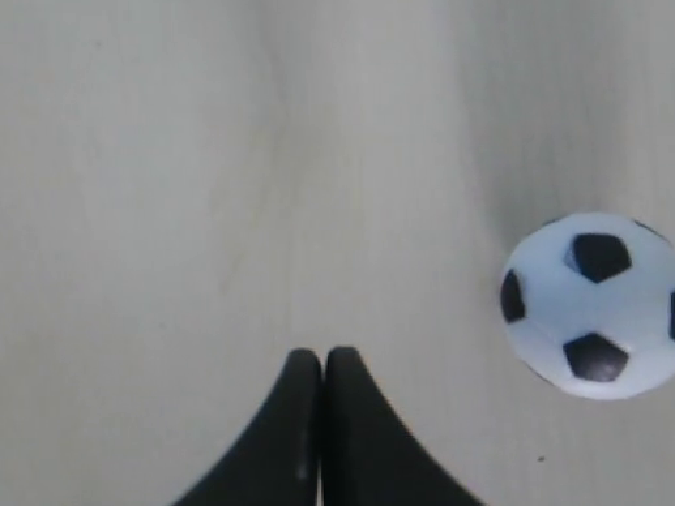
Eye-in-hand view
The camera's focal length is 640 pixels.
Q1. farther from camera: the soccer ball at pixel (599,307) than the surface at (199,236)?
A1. No.

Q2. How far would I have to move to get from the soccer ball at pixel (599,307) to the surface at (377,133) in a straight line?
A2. 0.058 m.

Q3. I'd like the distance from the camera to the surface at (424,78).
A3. 0.139 m.

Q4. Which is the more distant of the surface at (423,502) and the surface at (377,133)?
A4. The surface at (377,133).

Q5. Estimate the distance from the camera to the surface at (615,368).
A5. 0.112 m.

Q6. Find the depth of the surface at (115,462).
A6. 0.144 m.

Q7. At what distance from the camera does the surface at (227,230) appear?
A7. 0.140 m.

